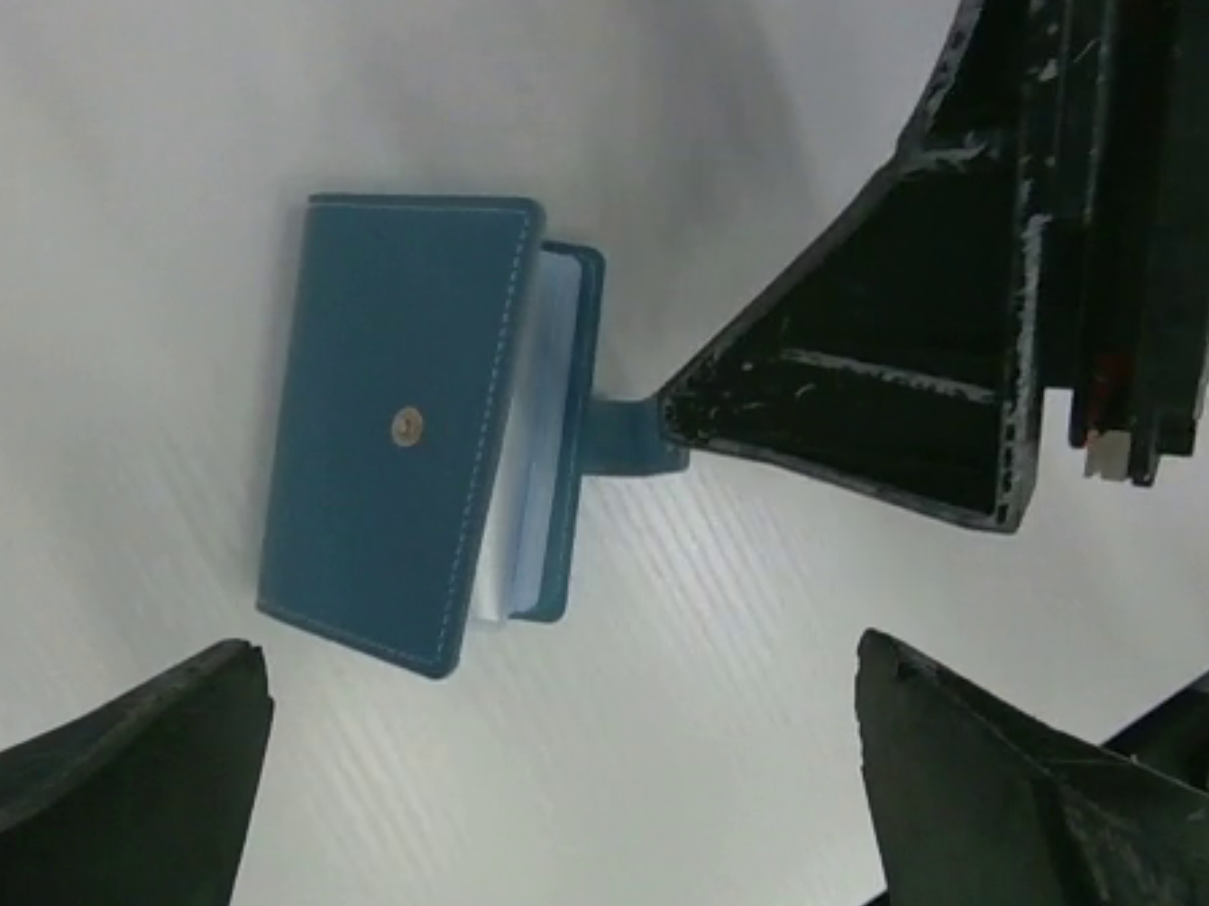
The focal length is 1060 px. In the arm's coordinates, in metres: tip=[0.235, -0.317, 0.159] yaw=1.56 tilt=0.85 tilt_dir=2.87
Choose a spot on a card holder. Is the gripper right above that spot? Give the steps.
Card holder: at (412, 336)
Where the gripper would land: (449, 592)
Offset right in the picture ≈ -0.006 m
Offset up in the picture ≈ 0.058 m
Picture right, in the arm's axes = (cos(yaw), sin(yaw)) = (cos(1.56), sin(1.56)) = (0.011, 1.000)
Picture up, in the arm's axes = (-sin(yaw), cos(yaw)) = (-1.000, 0.011)
Move = offset right · picture right + offset up · picture up = -0.006 · (0.011, 1.000) + 0.058 · (-1.000, 0.011) = (-0.058, -0.005) m
Target = tip + move = (0.235, -0.317) + (-0.058, -0.005) = (0.177, -0.322) m
Distance to move = √((-0.058)² + (-0.005)²) = 0.058 m
Lined up (within 0.02 m)? 0.058 ≥ 0.02, so no
